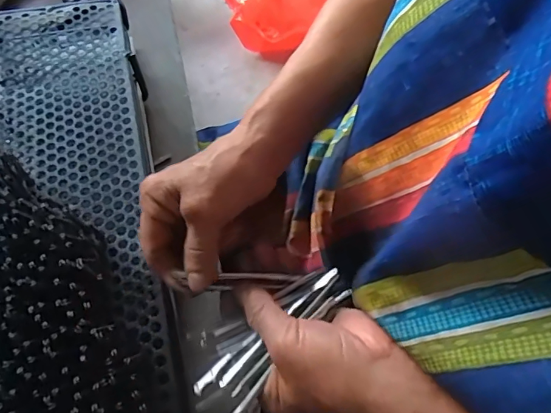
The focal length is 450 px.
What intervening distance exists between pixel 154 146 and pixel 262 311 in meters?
0.28

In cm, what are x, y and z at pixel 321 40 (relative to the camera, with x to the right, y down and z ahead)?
(3.4, -12.4, 32.7)

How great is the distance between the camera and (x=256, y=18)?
3.901ft

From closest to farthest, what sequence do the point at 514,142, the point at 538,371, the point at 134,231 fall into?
the point at 514,142 → the point at 538,371 → the point at 134,231

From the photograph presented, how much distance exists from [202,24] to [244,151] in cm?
117.5

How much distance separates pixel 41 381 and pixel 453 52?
1.015ft

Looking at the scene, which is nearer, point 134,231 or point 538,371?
point 538,371

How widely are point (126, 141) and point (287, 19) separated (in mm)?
961

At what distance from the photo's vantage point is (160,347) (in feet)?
1.14

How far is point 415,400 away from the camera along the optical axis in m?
0.26

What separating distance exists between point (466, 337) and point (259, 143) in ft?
0.53

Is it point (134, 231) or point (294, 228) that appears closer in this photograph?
point (134, 231)

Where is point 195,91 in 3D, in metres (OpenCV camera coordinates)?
(-0.210, -0.304, 1.148)

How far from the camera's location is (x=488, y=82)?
8.91 inches

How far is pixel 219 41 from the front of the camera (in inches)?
52.68

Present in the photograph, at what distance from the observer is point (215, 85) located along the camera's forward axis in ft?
3.84

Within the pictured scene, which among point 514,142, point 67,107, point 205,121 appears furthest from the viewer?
point 205,121

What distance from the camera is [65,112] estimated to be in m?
0.42

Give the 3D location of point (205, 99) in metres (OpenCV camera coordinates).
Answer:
(-0.186, -0.285, 1.158)

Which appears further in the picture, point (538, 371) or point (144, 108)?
point (144, 108)

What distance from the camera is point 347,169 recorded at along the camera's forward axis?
0.32 m

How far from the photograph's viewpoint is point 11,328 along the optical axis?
0.988 feet

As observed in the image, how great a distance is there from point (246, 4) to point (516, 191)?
3.709 ft
